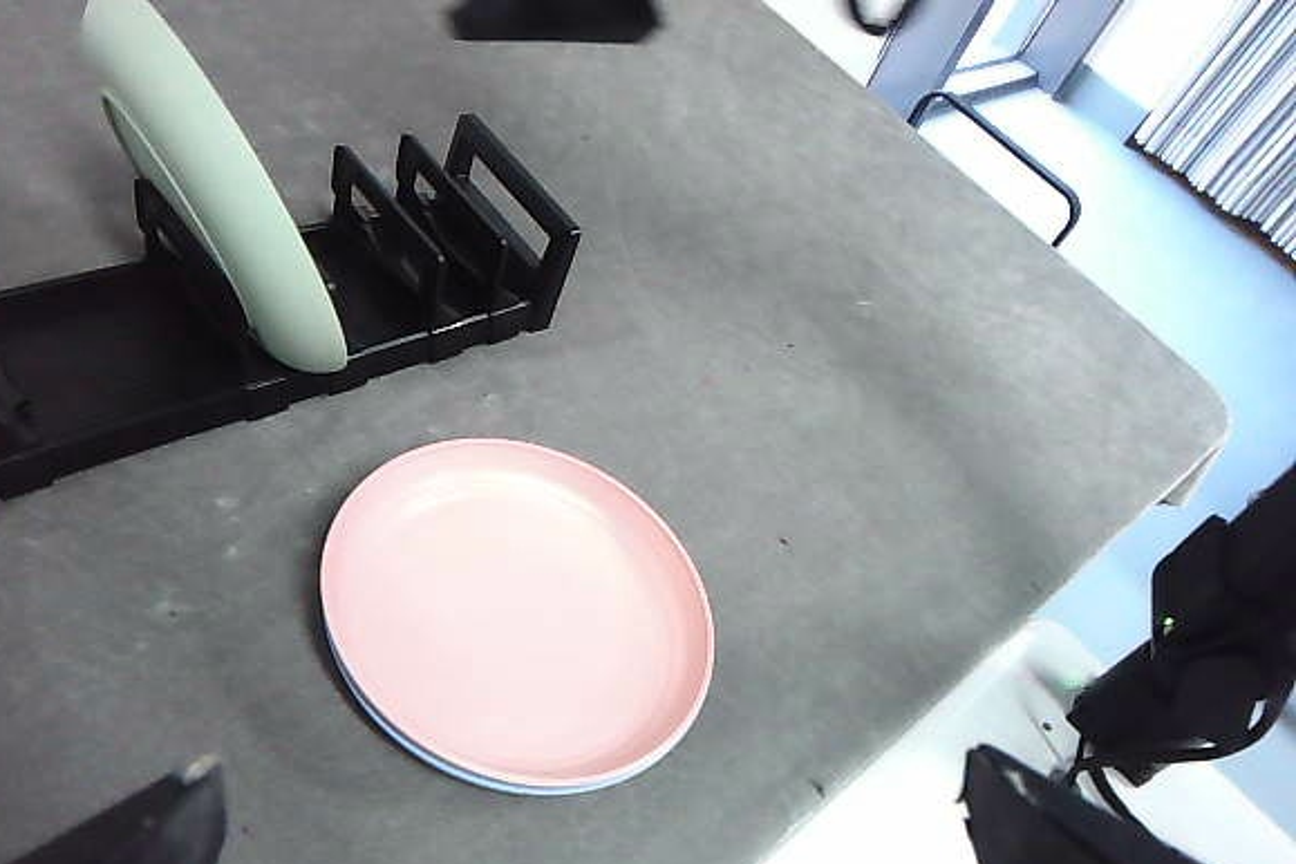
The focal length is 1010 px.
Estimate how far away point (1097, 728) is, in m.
0.586
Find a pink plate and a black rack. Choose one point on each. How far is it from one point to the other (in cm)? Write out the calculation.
Pink plate: pixel (518, 614), depth ≈ 52.6 cm
Black rack: pixel (1, 392), depth ≈ 50.2 cm
Gap across the image ≈ 27.5 cm
Depth gap = 52.6 - 50.2 = 2.4 cm
Straight-line distance = √(gap across the image² + depth gap²) = √(27.5² + 2.4²) = 27.6 cm
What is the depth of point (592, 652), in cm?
52.5
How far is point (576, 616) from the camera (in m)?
0.535
